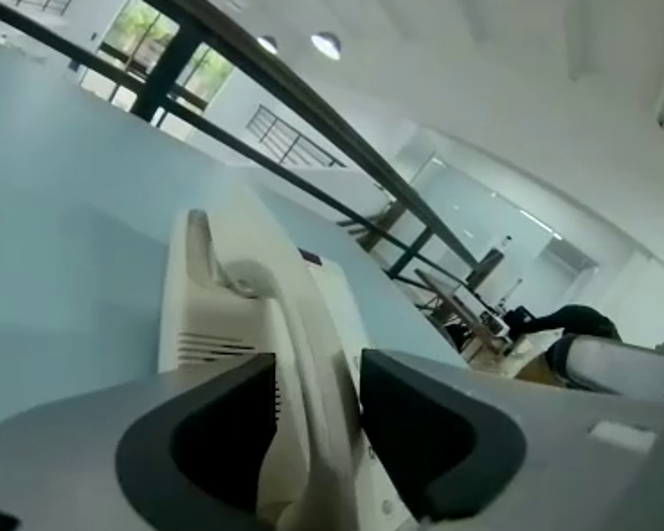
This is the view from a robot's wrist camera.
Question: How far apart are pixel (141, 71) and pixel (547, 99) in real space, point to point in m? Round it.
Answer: roughly 8.4 m

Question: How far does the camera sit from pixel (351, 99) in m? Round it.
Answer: About 4.7 m from the camera.

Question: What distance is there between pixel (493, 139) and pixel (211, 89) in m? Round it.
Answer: roughly 6.8 m

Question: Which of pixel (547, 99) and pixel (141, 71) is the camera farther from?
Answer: Pixel (141, 71) is farther.

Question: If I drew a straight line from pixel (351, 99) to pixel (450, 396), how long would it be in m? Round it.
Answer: roughly 5.7 m

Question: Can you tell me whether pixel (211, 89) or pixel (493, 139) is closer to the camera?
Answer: Should be pixel (493, 139).

